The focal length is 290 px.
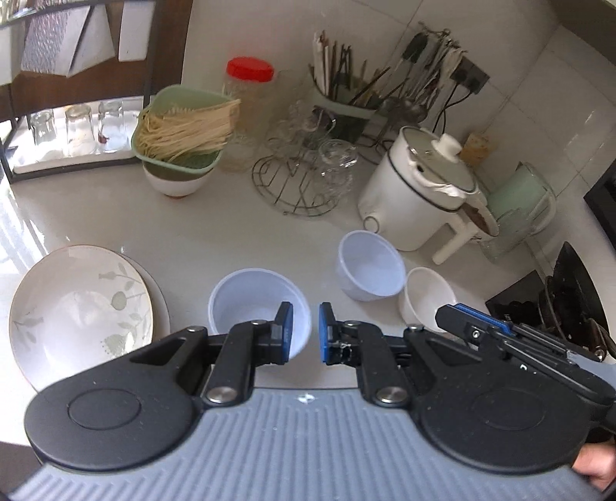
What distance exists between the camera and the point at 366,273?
0.479 metres

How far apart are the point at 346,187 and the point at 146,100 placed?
0.356m

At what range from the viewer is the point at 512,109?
2.740 ft

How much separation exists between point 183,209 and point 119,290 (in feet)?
0.591

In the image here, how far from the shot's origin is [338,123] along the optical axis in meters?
0.600

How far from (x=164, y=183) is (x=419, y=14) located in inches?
26.74

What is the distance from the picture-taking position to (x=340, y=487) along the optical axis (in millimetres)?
35

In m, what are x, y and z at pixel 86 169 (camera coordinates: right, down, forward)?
(-0.388, -0.129, 0.386)

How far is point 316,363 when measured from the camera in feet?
1.152

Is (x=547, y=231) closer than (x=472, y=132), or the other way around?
(x=547, y=231)

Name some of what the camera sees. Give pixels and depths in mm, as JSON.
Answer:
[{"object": "small white bowl", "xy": [426, 297], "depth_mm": 485}, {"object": "counter", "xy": [216, 231], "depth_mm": 420}]

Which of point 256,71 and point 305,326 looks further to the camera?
point 256,71

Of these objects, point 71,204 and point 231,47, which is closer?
point 71,204

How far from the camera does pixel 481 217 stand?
27.34 inches

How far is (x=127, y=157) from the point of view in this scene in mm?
419

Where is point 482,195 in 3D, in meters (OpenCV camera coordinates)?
(0.535, -0.146, 0.758)

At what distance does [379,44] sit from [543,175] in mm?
775

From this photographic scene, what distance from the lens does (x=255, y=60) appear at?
48.6 centimetres
